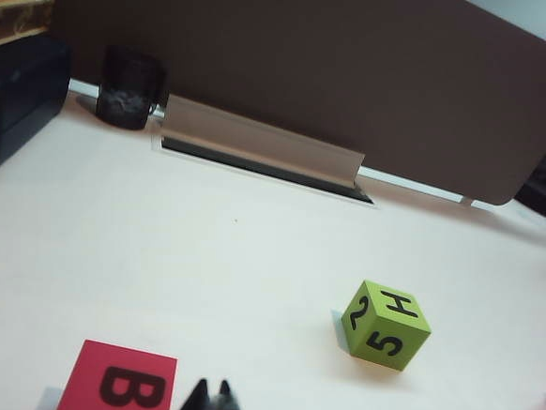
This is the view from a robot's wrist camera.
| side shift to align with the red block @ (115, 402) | left 57 mm |
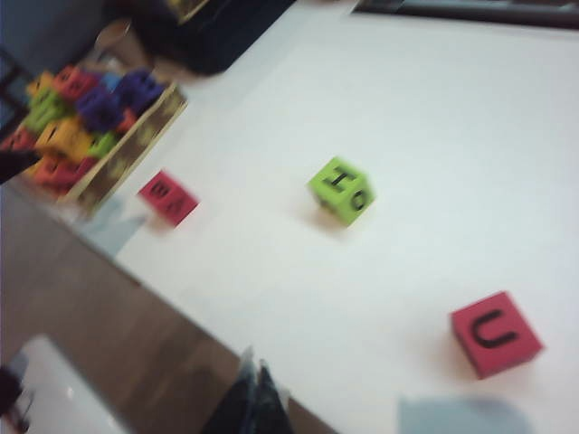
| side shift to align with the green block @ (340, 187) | right 52 mm |
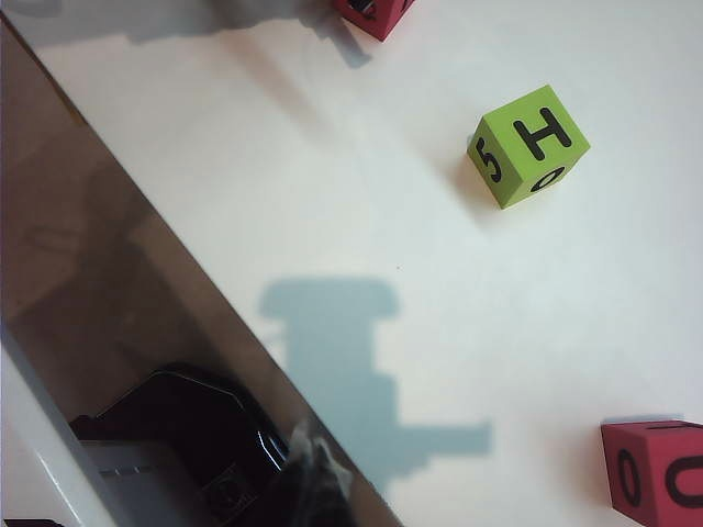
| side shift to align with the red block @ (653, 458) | right 164 mm |
